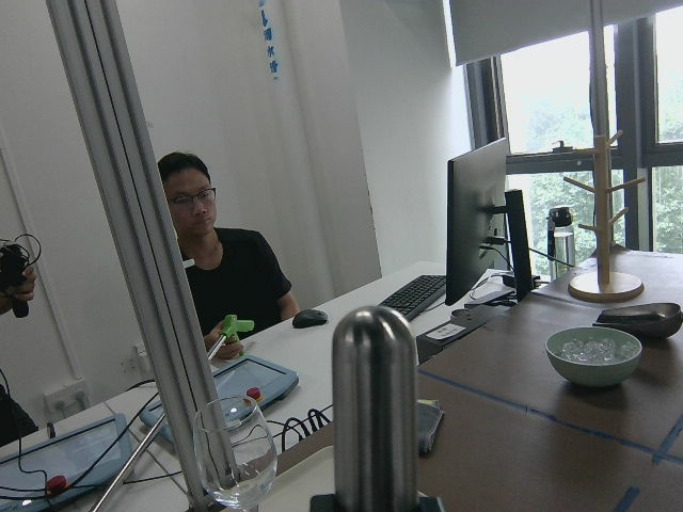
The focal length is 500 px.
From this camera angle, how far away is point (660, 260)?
1.216 meters

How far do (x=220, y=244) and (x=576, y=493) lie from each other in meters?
1.331

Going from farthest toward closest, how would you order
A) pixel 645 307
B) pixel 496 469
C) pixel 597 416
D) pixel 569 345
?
pixel 645 307 > pixel 569 345 > pixel 597 416 > pixel 496 469

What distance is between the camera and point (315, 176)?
104.76 inches

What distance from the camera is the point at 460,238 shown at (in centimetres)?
106.0

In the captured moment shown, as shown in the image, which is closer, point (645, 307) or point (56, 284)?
point (645, 307)

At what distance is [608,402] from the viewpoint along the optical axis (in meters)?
0.710

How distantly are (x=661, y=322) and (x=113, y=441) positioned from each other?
1.041 metres

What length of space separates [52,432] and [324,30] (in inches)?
78.60

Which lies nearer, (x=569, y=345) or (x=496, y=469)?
(x=496, y=469)

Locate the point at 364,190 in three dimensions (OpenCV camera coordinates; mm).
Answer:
(111, -339, 2460)

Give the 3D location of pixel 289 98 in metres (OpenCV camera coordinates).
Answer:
(-0.268, -0.823, 2.549)

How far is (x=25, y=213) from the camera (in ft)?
7.056

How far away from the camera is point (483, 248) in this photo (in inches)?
48.30

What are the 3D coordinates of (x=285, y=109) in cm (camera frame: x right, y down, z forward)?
(-29.1, -77.1, 256.0)

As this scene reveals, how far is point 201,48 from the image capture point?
2.564m

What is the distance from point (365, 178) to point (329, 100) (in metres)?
0.425

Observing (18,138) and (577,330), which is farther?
(18,138)

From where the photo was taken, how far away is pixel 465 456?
0.656 metres

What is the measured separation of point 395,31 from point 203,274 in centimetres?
163.2

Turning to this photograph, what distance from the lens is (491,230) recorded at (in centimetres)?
127.2

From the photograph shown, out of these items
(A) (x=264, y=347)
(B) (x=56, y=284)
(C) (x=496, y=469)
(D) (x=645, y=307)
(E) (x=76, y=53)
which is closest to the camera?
(E) (x=76, y=53)

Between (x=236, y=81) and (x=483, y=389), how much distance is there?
7.785 ft
